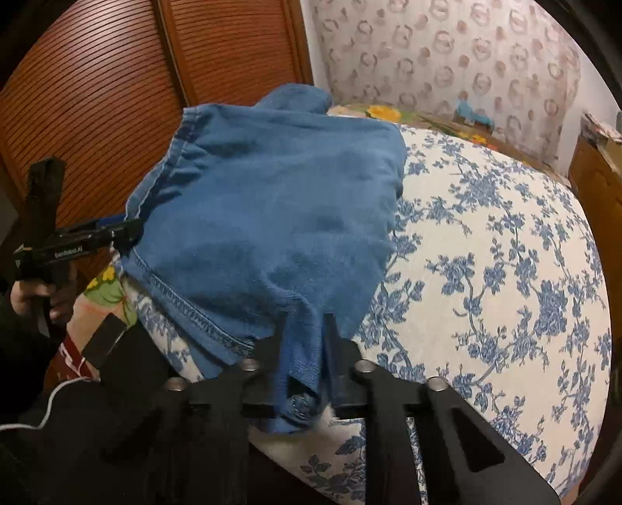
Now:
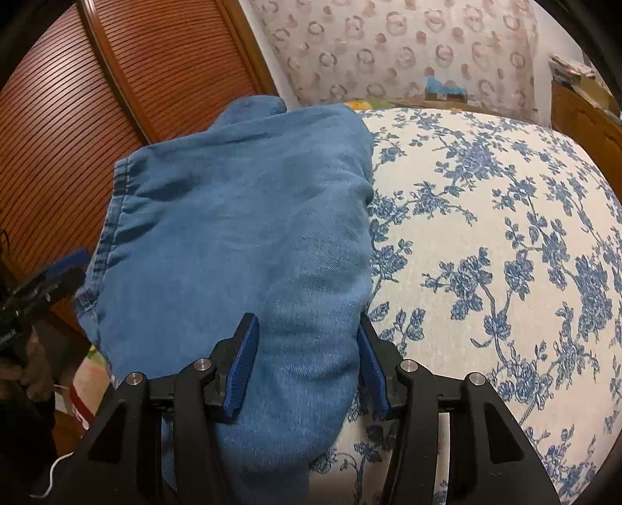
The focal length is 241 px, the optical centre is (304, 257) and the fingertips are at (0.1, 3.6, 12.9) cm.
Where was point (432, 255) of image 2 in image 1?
[435, 248]
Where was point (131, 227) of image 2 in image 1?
[188, 172]
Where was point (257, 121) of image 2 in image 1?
[320, 116]
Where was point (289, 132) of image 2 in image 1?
[346, 132]
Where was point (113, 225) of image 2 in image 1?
[171, 165]
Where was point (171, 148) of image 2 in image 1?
[239, 113]
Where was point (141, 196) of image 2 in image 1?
[199, 146]
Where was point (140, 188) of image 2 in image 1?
[199, 140]
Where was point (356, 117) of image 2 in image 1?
[399, 134]
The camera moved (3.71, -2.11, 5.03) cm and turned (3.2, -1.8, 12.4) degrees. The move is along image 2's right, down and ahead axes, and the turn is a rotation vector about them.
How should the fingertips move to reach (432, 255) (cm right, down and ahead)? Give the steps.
Match in image 1: (435, 248)
Lens distortion: too large to triangulate
Depth by eye ≈ 13.8 cm
Right of the camera ≈ 8.2 cm
Down from the camera ≈ -0.1 cm
Offset = (right, down, depth) − fingertips = (8.2, -0.1, 13.8) − (0.1, 3.6, 12.9) = (8.1, -3.7, 0.9) cm
Would closing now pinch that exact spot? no
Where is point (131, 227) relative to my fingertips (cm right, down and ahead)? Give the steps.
Match in image 1: (188, 172)
Lens distortion: too large to triangulate
Depth by eye ≈ 21.6 cm
Right of the camera ≈ -19.3 cm
Down from the camera ≈ -3.3 cm
Offset = (right, down, depth) − fingertips = (-19.3, -3.3, 21.6) − (0.1, 3.6, 12.9) = (-19.4, -6.9, 8.7) cm
Would closing now pinch that exact spot? no
